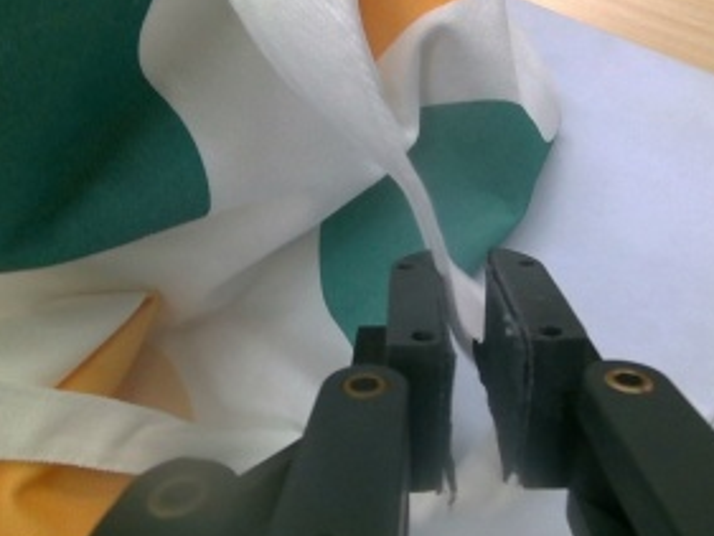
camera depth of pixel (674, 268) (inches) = 8.5
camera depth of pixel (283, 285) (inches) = 9.1
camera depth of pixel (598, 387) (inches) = 2.6
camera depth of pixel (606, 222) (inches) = 9.2
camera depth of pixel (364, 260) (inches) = 8.9
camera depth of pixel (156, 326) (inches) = 9.1
